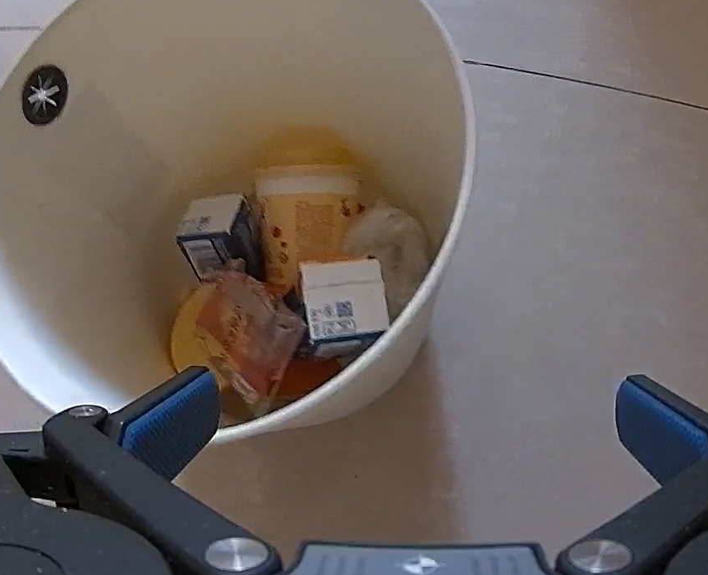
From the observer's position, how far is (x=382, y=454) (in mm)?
475

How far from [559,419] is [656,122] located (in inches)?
11.45

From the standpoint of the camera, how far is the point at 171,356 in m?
0.465

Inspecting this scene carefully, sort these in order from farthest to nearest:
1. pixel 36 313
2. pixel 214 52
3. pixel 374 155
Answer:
1. pixel 374 155
2. pixel 214 52
3. pixel 36 313

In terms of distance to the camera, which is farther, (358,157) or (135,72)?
(358,157)

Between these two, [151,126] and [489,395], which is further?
[489,395]

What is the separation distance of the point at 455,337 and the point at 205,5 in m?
0.311

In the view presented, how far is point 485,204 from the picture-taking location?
0.518 meters

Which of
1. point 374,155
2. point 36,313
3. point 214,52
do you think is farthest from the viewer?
point 374,155

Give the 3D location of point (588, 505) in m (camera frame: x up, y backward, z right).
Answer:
(-0.175, -0.441, 0.179)

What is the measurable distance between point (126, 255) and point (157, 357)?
3.14 inches

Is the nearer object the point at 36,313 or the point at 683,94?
the point at 36,313

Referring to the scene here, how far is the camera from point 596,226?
0.500 m

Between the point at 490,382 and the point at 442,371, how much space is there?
0.126 feet

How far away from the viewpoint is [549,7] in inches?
22.30

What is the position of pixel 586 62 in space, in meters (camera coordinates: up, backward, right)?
(0.218, -0.544, 0.223)

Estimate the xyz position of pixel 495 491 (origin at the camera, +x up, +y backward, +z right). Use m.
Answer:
(-0.160, -0.456, 0.107)

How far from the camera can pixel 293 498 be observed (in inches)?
18.65

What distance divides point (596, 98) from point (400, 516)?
1.347 feet

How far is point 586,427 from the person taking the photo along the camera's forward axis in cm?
45.9

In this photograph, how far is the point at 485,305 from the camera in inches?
19.54

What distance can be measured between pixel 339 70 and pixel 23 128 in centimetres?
19.9

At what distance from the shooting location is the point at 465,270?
1.661 feet
